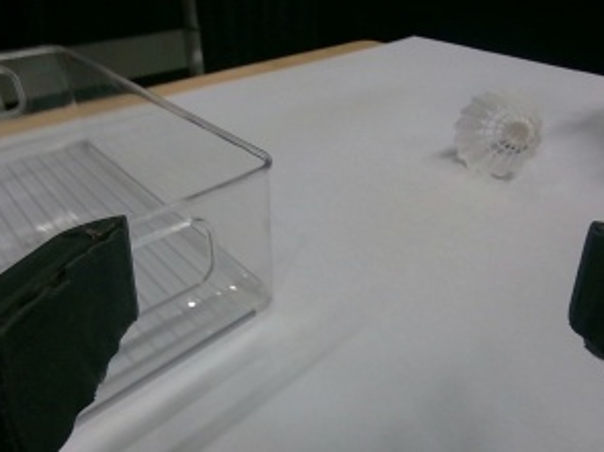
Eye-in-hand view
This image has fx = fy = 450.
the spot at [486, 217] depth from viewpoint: 28.9 centimetres.
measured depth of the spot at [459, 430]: 17.0 centimetres.
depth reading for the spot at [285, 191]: 31.1 centimetres.
